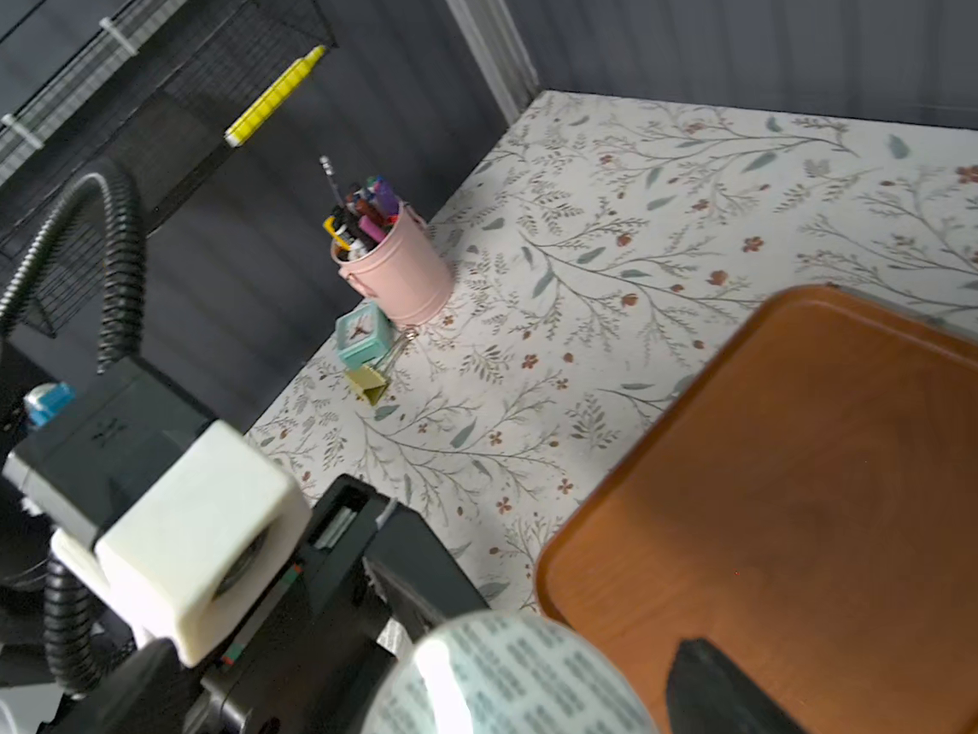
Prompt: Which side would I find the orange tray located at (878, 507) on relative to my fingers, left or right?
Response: right

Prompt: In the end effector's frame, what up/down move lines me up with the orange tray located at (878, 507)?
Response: 0.142 m down

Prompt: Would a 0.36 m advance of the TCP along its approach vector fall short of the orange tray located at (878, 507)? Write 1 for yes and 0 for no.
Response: 0

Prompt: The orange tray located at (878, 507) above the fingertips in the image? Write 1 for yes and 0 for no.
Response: 1

